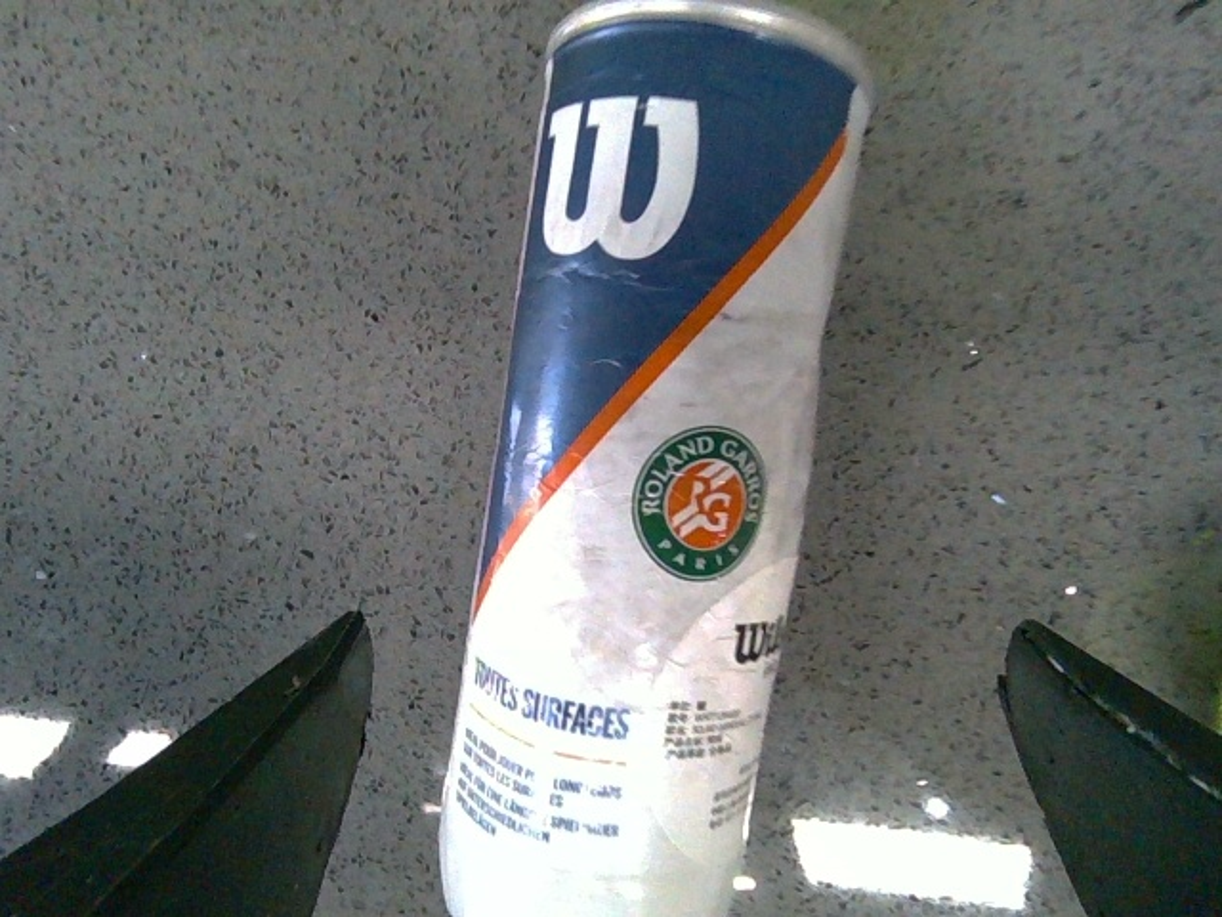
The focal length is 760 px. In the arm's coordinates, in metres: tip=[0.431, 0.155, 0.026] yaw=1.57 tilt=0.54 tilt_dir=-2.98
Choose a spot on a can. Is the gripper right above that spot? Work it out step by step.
Can: at (701, 128)
Where the gripper would land: (673, 588)
Error right in the picture ≈ 0.004 m
Error up in the picture ≈ 0.084 m
Picture right, in the arm's axes = (cos(yaw), sin(yaw)) = (cos(1.57), sin(1.57)) = (0.001, 1.000)
Picture up, in the arm's axes = (-sin(yaw), cos(yaw)) = (-1.000, 0.001)
Move = error right · picture right + error up · picture up = 0.004 · (0.001, 1.000) + 0.084 · (-1.000, 0.001) = (-0.084, 0.004) m
Goal = tip + move = (0.431, 0.155) + (-0.084, 0.004) = (0.347, 0.159) m
Length of the move = √((-0.084)² + 0.004²) = 0.084 m
Lined up (within 0.02 m)? 0.084 ≥ 0.02, so no
